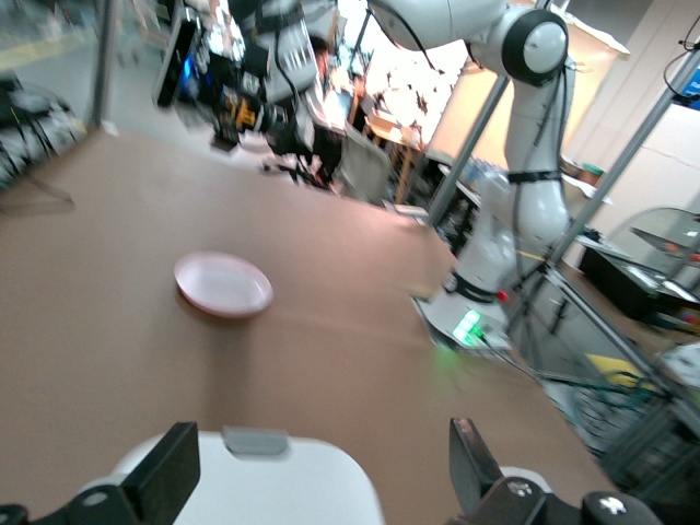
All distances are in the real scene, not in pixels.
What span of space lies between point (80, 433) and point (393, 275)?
2.798 ft

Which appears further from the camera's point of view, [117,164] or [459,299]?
[117,164]

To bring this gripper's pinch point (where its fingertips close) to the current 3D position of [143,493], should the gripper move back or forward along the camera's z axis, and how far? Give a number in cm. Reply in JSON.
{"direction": "back", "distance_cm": 5.1}

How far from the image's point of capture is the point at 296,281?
1.00m

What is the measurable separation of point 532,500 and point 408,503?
58.0 cm

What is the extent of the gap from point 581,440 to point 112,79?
1620 millimetres

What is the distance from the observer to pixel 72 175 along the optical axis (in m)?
1.03

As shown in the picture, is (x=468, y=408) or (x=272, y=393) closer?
(x=272, y=393)

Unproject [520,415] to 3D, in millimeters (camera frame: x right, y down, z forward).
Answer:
(347, 308, 878)

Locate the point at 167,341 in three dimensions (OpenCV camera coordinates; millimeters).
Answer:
(-306, 123, 696)

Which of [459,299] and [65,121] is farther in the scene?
[65,121]

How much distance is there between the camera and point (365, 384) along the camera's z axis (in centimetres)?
78.4

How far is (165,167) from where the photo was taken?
1270mm

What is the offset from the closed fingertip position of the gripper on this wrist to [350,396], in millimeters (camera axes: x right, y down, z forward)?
(5, 165, 580)

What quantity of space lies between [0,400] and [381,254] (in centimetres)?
97.4

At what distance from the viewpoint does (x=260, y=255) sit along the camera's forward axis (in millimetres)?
1041

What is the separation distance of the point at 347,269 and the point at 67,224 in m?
0.64

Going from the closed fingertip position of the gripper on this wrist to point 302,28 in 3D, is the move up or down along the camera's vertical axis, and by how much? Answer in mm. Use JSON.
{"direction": "up", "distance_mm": 389}

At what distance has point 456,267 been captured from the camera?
1012mm

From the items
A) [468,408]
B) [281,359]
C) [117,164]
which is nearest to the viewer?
[281,359]

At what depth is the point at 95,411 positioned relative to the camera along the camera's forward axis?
1.798ft

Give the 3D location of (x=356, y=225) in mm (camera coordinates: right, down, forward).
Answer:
(9, -140, 1440)

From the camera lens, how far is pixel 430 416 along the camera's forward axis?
0.78 meters

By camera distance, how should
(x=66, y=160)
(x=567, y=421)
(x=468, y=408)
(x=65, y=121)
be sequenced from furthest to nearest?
1. (x=65, y=121)
2. (x=66, y=160)
3. (x=567, y=421)
4. (x=468, y=408)

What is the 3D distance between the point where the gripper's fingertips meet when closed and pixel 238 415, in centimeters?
51.4

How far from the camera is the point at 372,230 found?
1462 millimetres

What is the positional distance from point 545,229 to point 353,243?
0.60m
